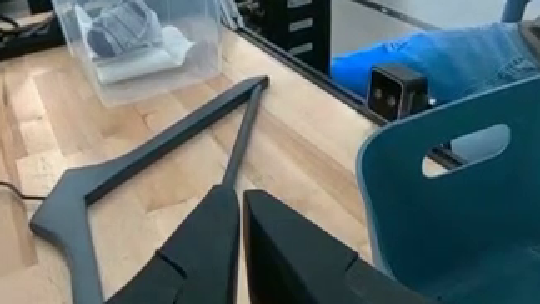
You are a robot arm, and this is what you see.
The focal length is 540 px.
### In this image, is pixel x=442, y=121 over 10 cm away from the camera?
yep

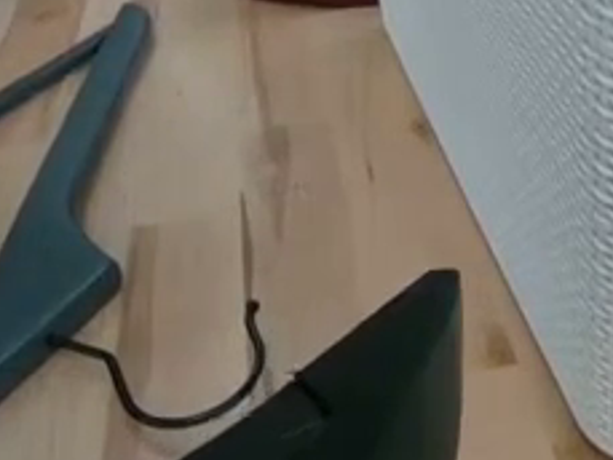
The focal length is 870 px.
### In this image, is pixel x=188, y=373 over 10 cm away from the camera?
yep

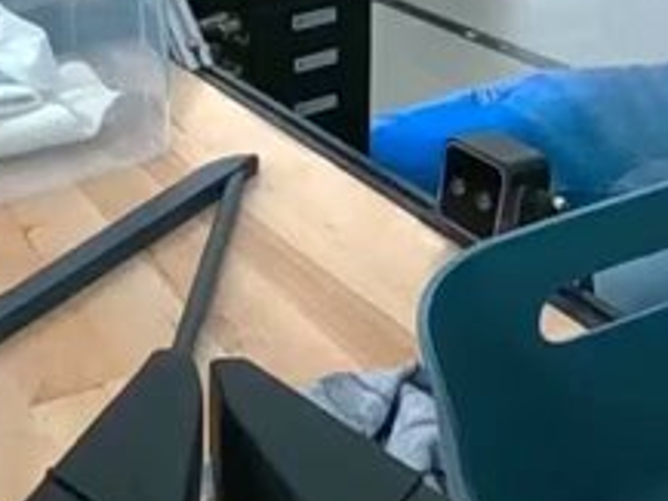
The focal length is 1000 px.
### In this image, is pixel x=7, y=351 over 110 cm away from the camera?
nope

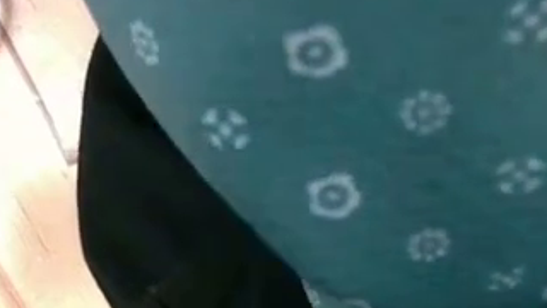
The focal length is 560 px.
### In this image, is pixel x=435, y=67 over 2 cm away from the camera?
yep

